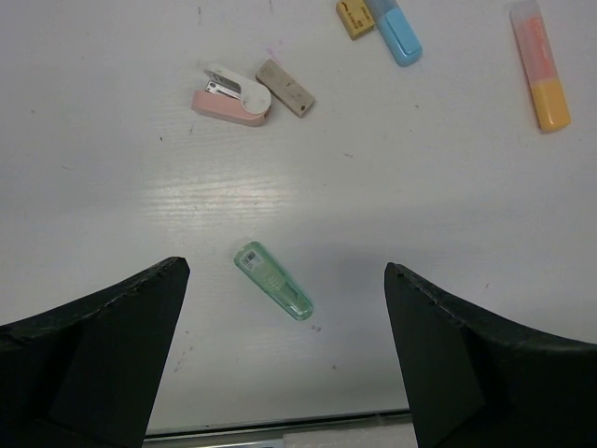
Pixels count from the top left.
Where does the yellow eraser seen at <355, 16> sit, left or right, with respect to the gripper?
right
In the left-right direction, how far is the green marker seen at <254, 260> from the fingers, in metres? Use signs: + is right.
-0.034
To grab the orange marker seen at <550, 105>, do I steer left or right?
right
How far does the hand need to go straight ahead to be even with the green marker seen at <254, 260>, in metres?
0.100
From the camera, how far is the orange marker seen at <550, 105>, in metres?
0.321
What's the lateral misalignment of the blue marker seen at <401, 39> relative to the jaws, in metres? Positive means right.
+0.093
